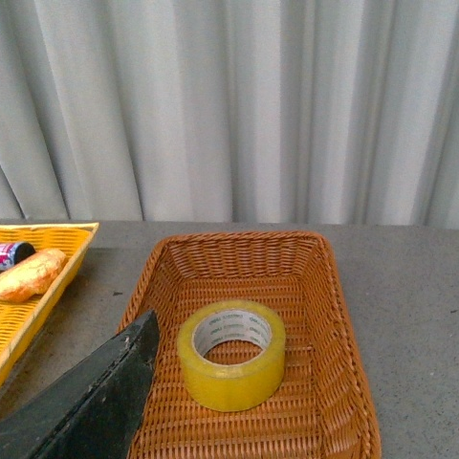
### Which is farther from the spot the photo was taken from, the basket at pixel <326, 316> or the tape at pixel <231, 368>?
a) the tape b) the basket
b) the basket

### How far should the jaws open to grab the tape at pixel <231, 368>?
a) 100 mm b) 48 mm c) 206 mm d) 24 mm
a) 100 mm

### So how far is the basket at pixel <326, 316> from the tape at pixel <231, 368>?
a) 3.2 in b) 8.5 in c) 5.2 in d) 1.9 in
c) 5.2 in

